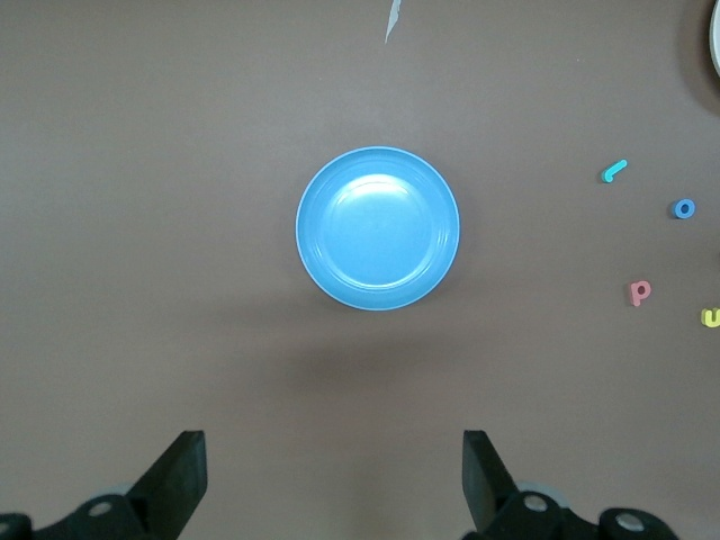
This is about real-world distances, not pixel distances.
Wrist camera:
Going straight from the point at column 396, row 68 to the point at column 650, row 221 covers 37.6 cm.
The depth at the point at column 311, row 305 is 56.1 cm.
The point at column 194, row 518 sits 60.3 cm from the camera.
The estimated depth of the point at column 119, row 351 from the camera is 56.5 cm.
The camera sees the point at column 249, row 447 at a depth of 59.0 cm.
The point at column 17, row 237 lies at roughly 54.0 cm from the camera.
